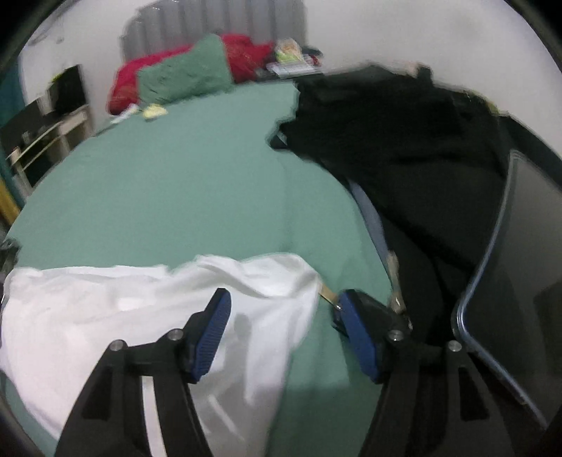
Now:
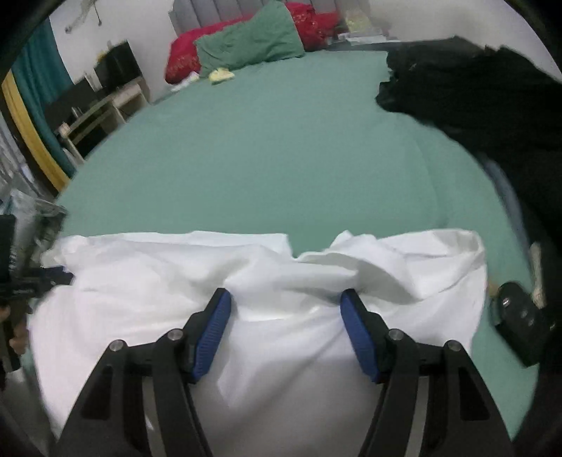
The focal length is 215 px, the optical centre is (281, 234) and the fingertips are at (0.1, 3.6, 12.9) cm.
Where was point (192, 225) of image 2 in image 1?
[110, 260]
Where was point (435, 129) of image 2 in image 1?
[311, 164]
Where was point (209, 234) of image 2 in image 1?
[124, 268]
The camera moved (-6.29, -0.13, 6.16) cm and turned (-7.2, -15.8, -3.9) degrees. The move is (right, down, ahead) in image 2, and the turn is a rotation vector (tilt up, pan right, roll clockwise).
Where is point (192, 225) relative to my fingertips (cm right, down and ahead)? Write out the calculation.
In image 1: (110, 260)
Lens distortion: too large to triangulate
Estimated depth: about 18.3 cm
Right of the camera: about -8.1 cm
Down from the camera: about -0.8 cm
Offset = (right, down, depth) - fingertips = (-8.1, -0.8, 18.3) - (0.1, 3.6, 12.9) = (-8.2, -4.4, 5.4) cm
Between the fingers? no
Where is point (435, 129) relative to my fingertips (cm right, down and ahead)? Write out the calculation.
In image 1: (311, 164)
Lens distortion: too large to triangulate
Estimated depth: about 19.6 cm
Right of the camera: about 19.3 cm
Down from the camera: about -13.2 cm
Offset = (right, down, depth) - fingertips = (19.3, -13.2, 19.6) - (0.1, 3.6, 12.9) = (19.2, -16.8, 6.7) cm
Between the fingers? no
